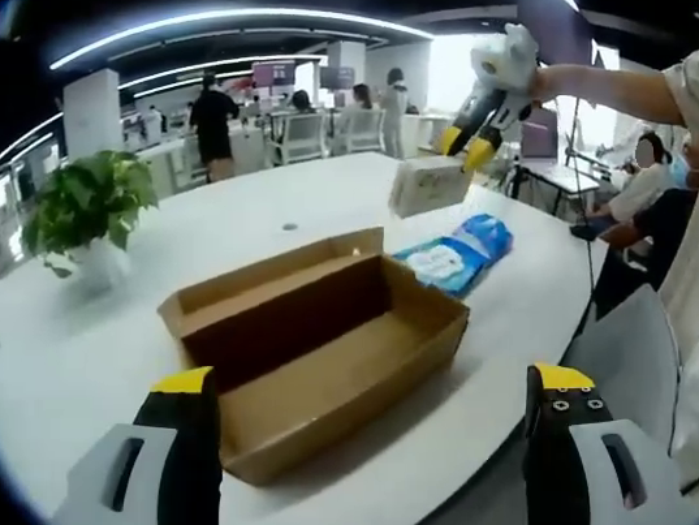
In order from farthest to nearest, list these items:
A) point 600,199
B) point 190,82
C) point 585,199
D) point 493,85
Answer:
point 190,82, point 585,199, point 600,199, point 493,85

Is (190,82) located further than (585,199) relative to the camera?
Yes

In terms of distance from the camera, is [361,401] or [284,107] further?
[284,107]

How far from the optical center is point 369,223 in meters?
0.66

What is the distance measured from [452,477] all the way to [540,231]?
2.184ft

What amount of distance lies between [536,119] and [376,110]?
2534 mm

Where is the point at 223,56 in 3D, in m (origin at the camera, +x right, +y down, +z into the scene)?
(-2.942, -4.453, 4.343)

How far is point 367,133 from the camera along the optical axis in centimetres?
304.5

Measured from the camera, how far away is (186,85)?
15.091 ft

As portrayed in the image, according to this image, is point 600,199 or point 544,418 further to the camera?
point 600,199

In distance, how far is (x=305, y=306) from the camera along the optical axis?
339 millimetres

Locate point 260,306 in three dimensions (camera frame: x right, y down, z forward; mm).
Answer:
(-102, 51, 303)

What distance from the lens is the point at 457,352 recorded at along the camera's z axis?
338 millimetres

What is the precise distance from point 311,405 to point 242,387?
91 mm

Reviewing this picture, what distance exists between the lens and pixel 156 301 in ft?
1.41

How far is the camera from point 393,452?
0.23m

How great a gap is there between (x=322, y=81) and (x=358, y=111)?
0.89 metres

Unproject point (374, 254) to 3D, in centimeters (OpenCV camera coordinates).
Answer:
(3.4, -1.1, 38.0)

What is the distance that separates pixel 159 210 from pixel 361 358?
890 mm

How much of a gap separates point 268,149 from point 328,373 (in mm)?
3084

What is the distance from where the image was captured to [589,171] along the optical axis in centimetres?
141.5

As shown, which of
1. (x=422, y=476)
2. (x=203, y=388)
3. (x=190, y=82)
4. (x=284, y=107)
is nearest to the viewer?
(x=203, y=388)

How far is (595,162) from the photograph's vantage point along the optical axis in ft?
3.80
